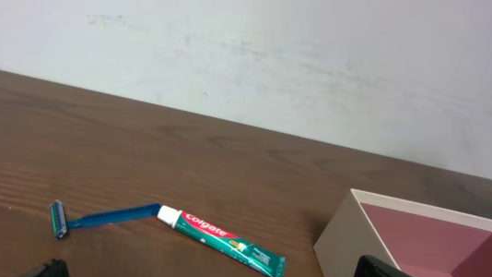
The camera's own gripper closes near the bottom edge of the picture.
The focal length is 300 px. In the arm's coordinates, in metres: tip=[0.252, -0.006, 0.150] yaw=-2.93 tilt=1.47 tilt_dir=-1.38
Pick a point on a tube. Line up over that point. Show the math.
Tube: pixel (267, 262)
Spot straight below the gripper: below the picture
Error right in the picture ≈ 0.106 m
Error up in the picture ≈ 0.149 m
Picture right, in the arm's axes = (cos(yaw), sin(yaw)) = (cos(-2.93), sin(-2.93)) = (-0.978, -0.210)
Picture up, in the arm's axes = (-sin(yaw), cos(yaw)) = (0.210, -0.978)
Move = error right × picture right + error up × picture up = 0.106 × (-0.978, -0.210) + 0.149 × (0.210, -0.978) = (-0.072, -0.168) m
New position = tip + move = (0.252, -0.006) + (-0.072, -0.168) = (0.180, -0.174) m
Length of the move = √((-0.072)² + (-0.168)²) = 0.183 m
Lined up before the move (within 0.02 m)? 0.183 ≥ 0.02, so no
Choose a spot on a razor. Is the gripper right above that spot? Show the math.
Razor: pixel (107, 217)
Spot straight below the gripper: below the picture
Error right in the picture ≈ -0.068 m
Error up in the picture ≈ 0.181 m
Picture right, in the arm's axes = (cos(yaw), sin(yaw)) = (cos(-2.93), sin(-2.93)) = (-0.978, -0.210)
Picture up, in the arm's axes = (-sin(yaw), cos(yaw)) = (0.210, -0.978)
Move = error right × picture right + error up × picture up = -0.068 × (-0.978, -0.210) + 0.181 × (0.210, -0.978) = (0.105, -0.163) m
New position = tip + move = (0.252, -0.006) + (0.105, -0.163) = (0.357, -0.169) m
Length of the move = √(0.105² + (-0.163)²) = 0.194 m
Lined up (within 0.02 m)? 0.194 ≥ 0.02, so no
